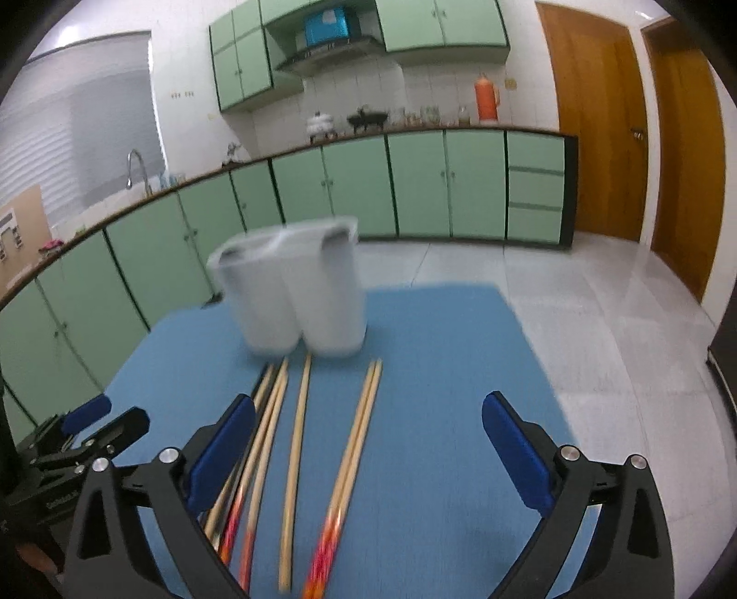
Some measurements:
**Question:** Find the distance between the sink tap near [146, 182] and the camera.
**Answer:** Approx. 128.3cm

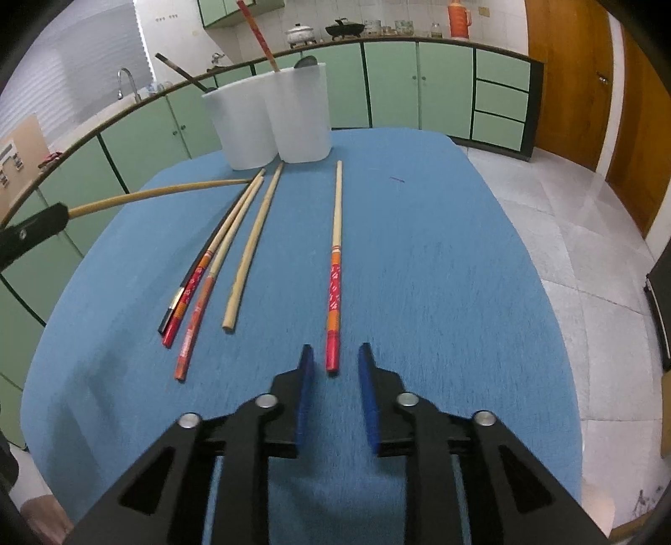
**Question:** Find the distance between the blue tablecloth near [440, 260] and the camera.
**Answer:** Approx. 16.3cm

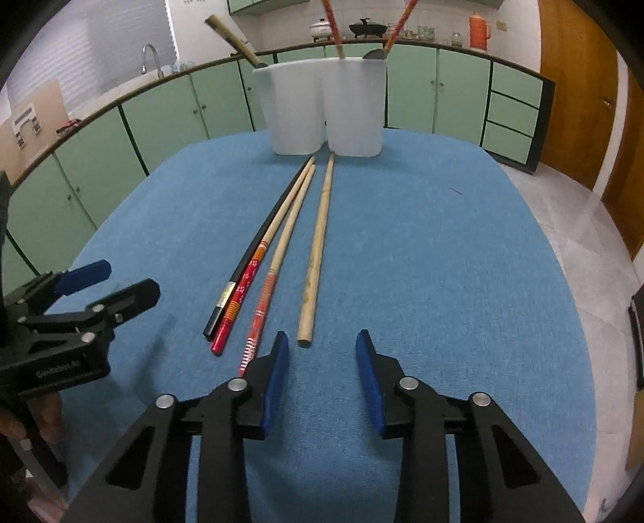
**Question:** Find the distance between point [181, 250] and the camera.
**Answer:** Approx. 19.2cm

